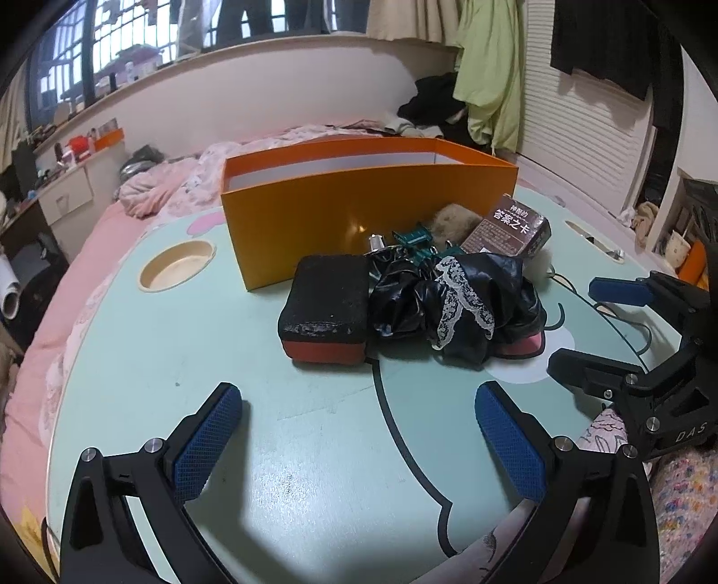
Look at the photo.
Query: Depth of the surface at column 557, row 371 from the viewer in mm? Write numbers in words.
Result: One hundred seventeen millimetres
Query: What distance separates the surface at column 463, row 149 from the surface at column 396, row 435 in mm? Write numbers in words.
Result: Two hundred eighty-two millimetres
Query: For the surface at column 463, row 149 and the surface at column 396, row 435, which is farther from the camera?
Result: The surface at column 463, row 149
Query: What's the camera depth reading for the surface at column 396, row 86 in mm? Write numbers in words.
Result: One thousand one hundred sixty-two millimetres
